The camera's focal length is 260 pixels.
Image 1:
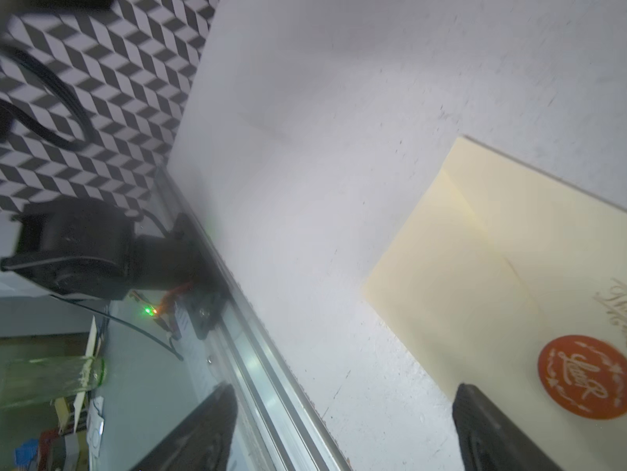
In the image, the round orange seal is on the right.
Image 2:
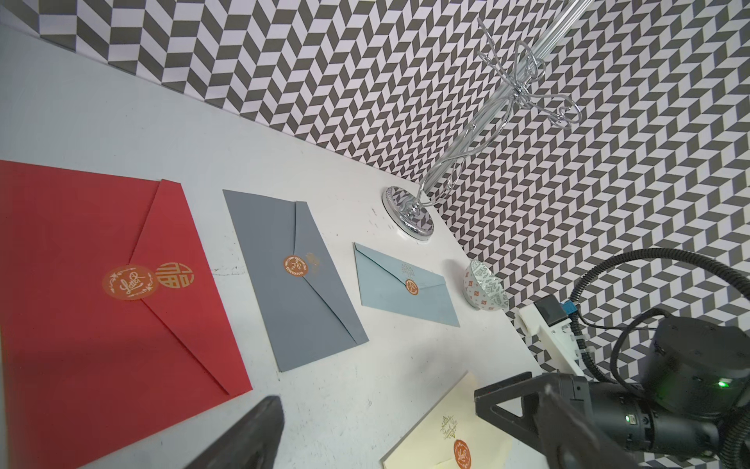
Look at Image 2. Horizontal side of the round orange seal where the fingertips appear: right
